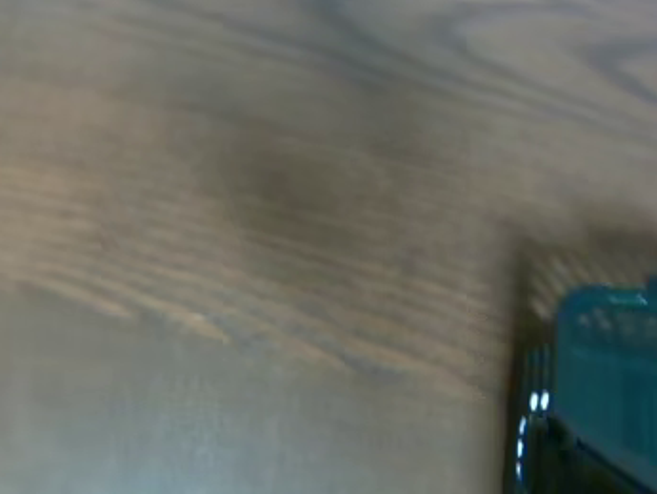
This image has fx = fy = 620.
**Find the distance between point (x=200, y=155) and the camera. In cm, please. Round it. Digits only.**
40

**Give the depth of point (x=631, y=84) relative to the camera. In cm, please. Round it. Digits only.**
46

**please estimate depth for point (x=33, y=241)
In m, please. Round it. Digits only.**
0.37

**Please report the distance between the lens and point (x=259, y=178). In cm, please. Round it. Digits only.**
40

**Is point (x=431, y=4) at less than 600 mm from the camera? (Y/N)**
Y

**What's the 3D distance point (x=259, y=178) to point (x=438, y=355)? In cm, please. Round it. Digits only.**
16

